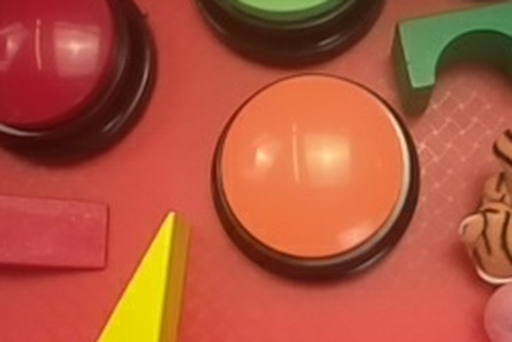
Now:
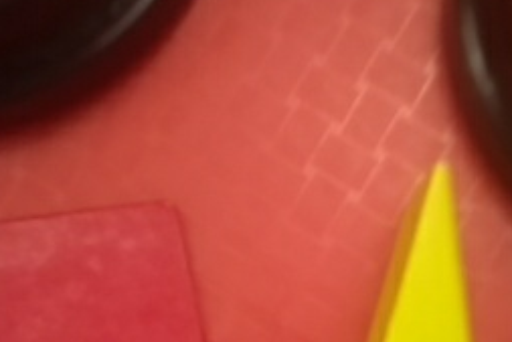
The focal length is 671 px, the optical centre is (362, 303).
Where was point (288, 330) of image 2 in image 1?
[136, 258]
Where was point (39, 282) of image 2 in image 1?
[53, 221]
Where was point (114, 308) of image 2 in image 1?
[76, 235]
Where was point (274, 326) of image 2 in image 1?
[132, 255]
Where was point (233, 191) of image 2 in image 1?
[129, 204]
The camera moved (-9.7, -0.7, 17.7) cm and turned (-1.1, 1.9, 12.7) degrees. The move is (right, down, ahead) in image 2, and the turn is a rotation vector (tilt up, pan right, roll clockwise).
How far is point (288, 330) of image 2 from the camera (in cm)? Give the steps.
Same point in image 1: (136, 258)
Lens distortion: small
Without the rotation = (136, 258) rotated by (1.1, -1.9, -12.7) degrees = (105, 298)
Disparity in x = 105 - 288 = -183 px
Pixels from centre = 105 - 362 = -257 px
Depth = (focal length * move right - pixels from centre * move ahead) / disparity = (671 * (-9.7) - (-257) * 17.7) / (-183) = (-6508.7 - (-4548.9)) / (-183) = -1959.8 / (-183) = 10.7 cm
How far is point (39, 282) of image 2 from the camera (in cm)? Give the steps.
Same point in image 1: (53, 221)
Lens distortion: too large to triangulate
Depth ~ 9.5 cm
